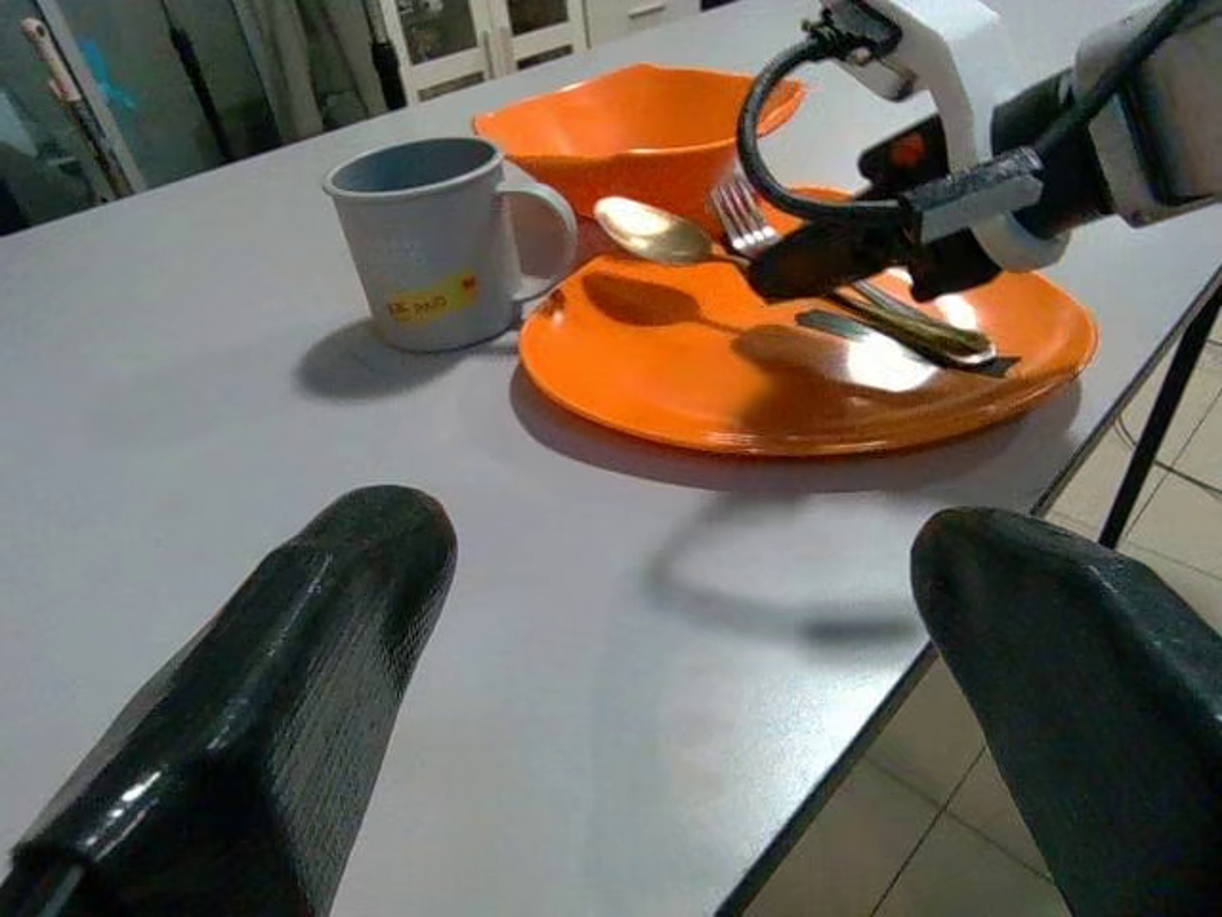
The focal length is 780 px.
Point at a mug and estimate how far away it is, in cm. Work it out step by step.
Location: (445, 295)
Endpoints: (357, 271), (559, 196)
Apparent span = √((559 - 357)² + (271 - 196)²) = 215 px
Physical span ≈ 9.6 cm
Distance from the camera = focal length · physical span / apparent span = 780 · 9.6 / 215 = 34.8 cm
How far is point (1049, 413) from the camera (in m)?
0.282
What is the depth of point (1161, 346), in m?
0.311
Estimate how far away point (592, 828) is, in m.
0.179
